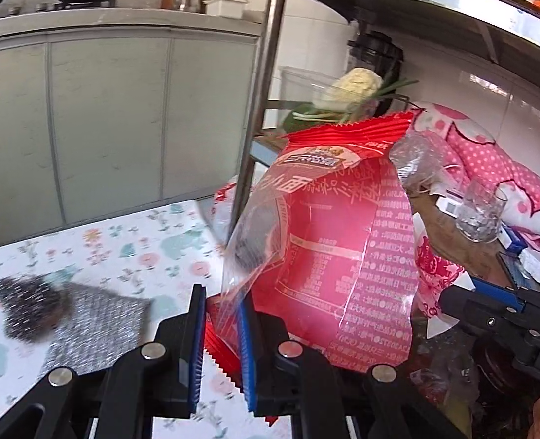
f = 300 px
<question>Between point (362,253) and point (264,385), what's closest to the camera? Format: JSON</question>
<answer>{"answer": "point (264,385)"}</answer>
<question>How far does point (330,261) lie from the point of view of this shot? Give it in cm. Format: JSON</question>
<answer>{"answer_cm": 13.3}</answer>
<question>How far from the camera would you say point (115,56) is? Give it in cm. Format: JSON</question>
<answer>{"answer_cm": 72.8}</answer>
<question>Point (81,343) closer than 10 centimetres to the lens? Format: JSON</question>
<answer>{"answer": false}</answer>
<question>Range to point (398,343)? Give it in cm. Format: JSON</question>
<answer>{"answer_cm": 12.0}</answer>
